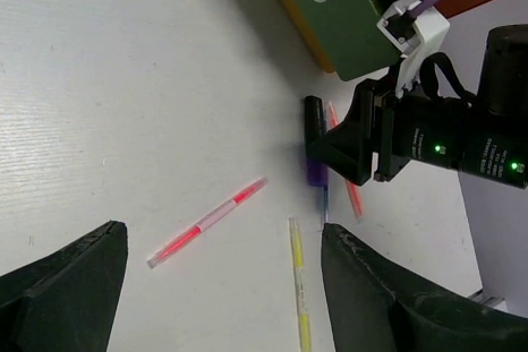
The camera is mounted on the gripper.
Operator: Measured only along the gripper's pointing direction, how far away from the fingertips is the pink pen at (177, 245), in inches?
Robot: 4.8 in
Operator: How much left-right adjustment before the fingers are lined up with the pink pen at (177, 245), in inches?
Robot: 1.9 in left
